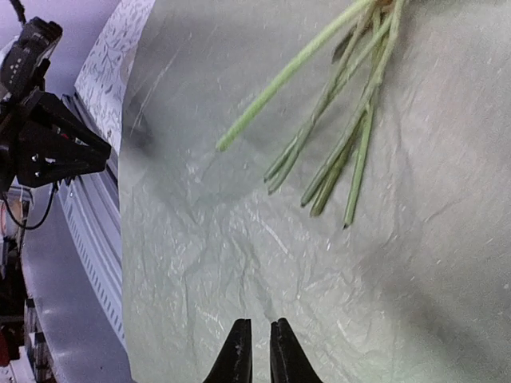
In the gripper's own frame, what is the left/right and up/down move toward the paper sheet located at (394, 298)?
Right by 7.9cm, down by 2.8cm
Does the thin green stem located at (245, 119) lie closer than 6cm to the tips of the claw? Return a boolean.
False
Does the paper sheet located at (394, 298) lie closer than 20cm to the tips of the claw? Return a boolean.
True
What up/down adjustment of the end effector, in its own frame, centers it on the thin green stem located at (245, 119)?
Up by 5.5cm
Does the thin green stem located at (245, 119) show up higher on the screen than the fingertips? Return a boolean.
True
